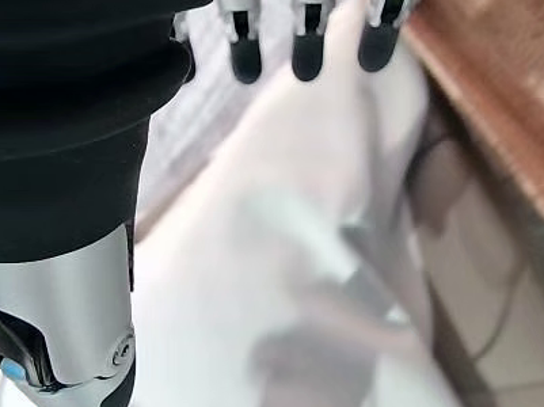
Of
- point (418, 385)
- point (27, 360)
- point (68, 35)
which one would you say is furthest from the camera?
point (418, 385)

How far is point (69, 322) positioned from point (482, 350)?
0.410m

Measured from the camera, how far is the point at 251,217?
39.6cm

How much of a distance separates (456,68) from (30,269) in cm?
45.8

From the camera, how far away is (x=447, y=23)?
0.487 m

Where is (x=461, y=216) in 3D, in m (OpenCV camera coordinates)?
(0.180, 0.011, 0.419)

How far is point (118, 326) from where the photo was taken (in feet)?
0.284

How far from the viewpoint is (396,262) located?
40.5 cm

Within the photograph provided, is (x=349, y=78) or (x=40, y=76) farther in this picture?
(x=349, y=78)

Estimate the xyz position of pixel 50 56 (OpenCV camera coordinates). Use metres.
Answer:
(-0.028, -0.019, 0.052)

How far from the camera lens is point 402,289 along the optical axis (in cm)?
40.0

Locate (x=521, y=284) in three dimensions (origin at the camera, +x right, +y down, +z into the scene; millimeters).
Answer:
(220, 70, 398)

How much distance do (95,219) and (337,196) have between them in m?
0.328

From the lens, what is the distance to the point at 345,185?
39.1 cm

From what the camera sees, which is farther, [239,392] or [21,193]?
[239,392]

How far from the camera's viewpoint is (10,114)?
0.051 m

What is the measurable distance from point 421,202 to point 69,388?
0.395m

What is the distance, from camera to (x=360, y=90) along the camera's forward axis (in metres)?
0.430

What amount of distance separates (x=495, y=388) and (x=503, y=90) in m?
0.290

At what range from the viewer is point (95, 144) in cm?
6.2

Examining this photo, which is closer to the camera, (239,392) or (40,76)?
(40,76)

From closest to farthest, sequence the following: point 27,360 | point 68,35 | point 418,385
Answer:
point 68,35
point 27,360
point 418,385
